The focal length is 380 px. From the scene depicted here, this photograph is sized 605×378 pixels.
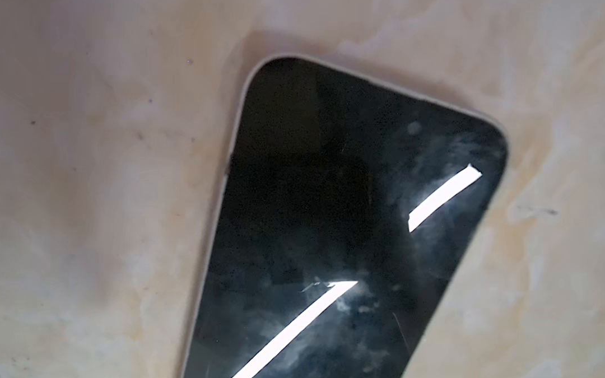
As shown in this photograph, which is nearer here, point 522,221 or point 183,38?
point 183,38

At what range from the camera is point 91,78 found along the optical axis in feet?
0.319

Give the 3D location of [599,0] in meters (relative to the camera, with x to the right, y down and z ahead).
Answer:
(0.075, -0.044, 0.102)

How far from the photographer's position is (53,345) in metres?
0.119

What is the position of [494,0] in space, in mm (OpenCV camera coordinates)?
(48, -44, 100)

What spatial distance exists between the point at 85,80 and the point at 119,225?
3.8 cm

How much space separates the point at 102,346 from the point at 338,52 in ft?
0.374

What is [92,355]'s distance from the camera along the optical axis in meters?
0.121

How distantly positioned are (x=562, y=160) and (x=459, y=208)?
36 mm

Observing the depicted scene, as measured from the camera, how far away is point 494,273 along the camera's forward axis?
0.123 meters

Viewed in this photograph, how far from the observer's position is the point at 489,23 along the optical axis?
0.101 meters

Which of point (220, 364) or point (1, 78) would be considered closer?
point (1, 78)

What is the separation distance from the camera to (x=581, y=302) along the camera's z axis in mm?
129

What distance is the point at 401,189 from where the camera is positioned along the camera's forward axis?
4.06 inches

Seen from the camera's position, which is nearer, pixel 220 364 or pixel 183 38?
pixel 183 38

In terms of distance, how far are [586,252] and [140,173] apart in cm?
14.0

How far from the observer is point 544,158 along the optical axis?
0.113 meters

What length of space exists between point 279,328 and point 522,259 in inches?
3.18

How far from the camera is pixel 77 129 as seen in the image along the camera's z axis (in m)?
0.101

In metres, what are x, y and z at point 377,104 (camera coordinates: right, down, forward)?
(0.018, -0.019, 0.095)
